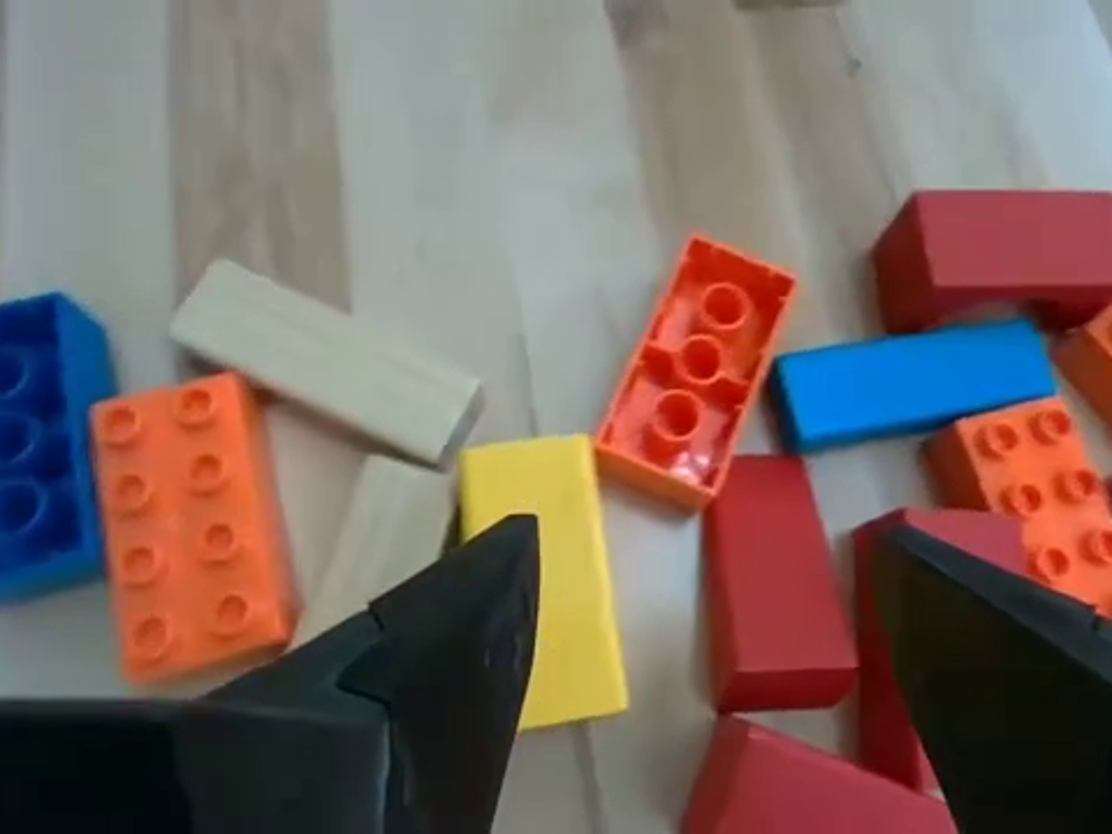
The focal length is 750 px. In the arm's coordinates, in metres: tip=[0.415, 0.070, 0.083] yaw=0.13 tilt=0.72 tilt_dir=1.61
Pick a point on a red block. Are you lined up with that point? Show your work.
Red block: pixel (784, 661)
Spot straight below the gripper: (660, 615)
Error right in the picture: about 0.025 m
Error up in the picture: about -0.012 m
Picture right, in the arm's axes = (cos(yaw), sin(yaw)) = (cos(0.13), sin(0.13)) = (0.992, 0.130)
Picture up, in the arm's axes = (-sin(yaw), cos(yaw)) = (-0.130, 0.992)
Move = error right * picture right + error up * picture up = 0.025 * (0.992, 0.130) + (-0.012) * (-0.130, 0.992) = (0.026, -0.009) m
Target = tip + move = (0.415, 0.070) + (0.026, -0.009) = (0.441, 0.061) m
Length of the move = sqrt(0.026^2 + (-0.009)^2) = 0.028 m
Lined up (within 0.02 m)? 0.028 >= 0.02, so no
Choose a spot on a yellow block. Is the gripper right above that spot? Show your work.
Yellow block: pixel (527, 476)
Spot straight below the gripper: (660, 615)
Error right in the picture: about -0.033 m
Error up in the picture: about 0.025 m
Picture right, in the arm's axes = (cos(yaw), sin(yaw)) = (cos(0.13), sin(0.13)) = (0.992, 0.130)
Picture up, in the arm's axes = (-sin(yaw), cos(yaw)) = (-0.130, 0.992)
Move = error right * picture right + error up * picture up = -0.033 * (0.992, 0.130) + 0.025 * (-0.130, 0.992) = (-0.036, 0.021) m
Target = tip + move = (0.415, 0.070) + (-0.036, 0.021) = (0.379, 0.091) m
Length of the move = sqrt((-0.036)^2 + 0.021^2) = 0.042 m
Lined up (within 0.02 m)? 0.042 >= 0.02, so no
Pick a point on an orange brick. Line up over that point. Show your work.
Orange brick: pixel (193, 524)
Spot straight below the gripper: (660, 615)
Error right in the picture: about -0.105 m
Error up in the picture: about 0.015 m
Picture right, in the arm's axes = (cos(yaw), sin(yaw)) = (cos(0.13), sin(0.13)) = (0.992, 0.130)
Picture up, in the arm's axes = (-sin(yaw), cos(yaw)) = (-0.130, 0.992)
Move = error right * picture right + error up * picture up = -0.105 * (0.992, 0.130) + 0.015 * (-0.130, 0.992) = (-0.106, 0.001) m
Target = tip + move = (0.415, 0.070) + (-0.106, 0.001) = (0.309, 0.071) m
Length of the move = sqrt((-0.106)^2 + 0.001^2) = 0.106 m
Lined up already (within 0.02 m)? 0.106 >= 0.02, so no
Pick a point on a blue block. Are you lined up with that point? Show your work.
Blue block: pixel (12, 362)
Spot straight below the gripper: (660, 615)
Error right in the picture: about -0.152 m
Error up in the picture: about 0.051 m
Picture right, in the arm's axes = (cos(yaw), sin(yaw)) = (cos(0.13), sin(0.13)) = (0.992, 0.130)
Picture up, in the arm's axes = (-sin(yaw), cos(yaw)) = (-0.130, 0.992)
Move = error right * picture right + error up * picture up = -0.152 * (0.992, 0.130) + 0.051 * (-0.130, 0.992) = (-0.157, 0.031) m
Target = tip + move = (0.415, 0.070) + (-0.157, 0.031) = (0.258, 0.101) m
Length of the move = sqrt((-0.157)^2 + 0.031^2) = 0.160 m
Lined up (within 0.02 m)? 0.160 >= 0.02, so no
